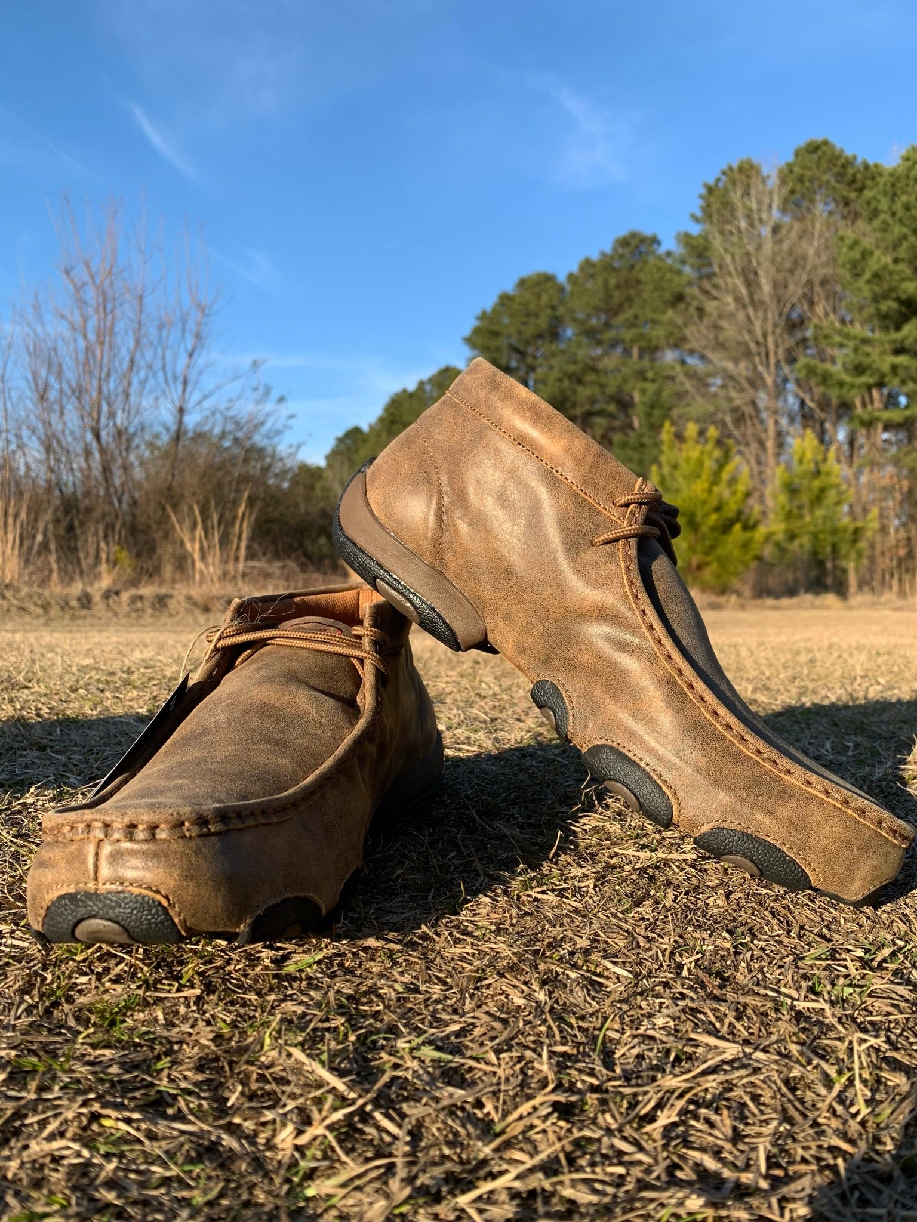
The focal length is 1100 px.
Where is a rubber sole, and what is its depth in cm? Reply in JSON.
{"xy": [553, 703], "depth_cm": 47.5}
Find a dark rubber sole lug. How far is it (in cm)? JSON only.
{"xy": [393, 583], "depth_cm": 49.4}
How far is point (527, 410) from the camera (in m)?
0.495
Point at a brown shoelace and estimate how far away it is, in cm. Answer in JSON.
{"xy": [303, 641], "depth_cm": 46.7}
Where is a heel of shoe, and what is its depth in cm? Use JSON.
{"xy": [402, 573], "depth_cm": 49.9}
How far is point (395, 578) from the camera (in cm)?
49.6
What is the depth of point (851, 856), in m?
0.417
